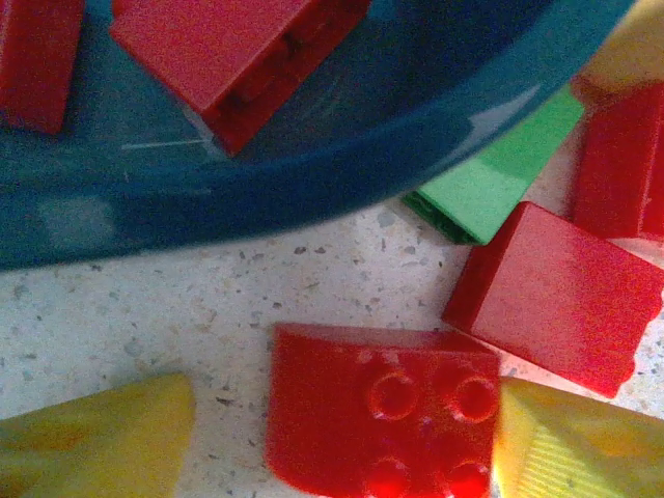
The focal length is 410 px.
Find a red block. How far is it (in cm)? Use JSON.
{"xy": [384, 414], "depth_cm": 7.8}
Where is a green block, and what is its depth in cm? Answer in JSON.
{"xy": [471, 199], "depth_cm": 8.5}
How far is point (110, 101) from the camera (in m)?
0.088
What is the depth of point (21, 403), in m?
0.091
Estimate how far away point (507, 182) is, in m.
0.085
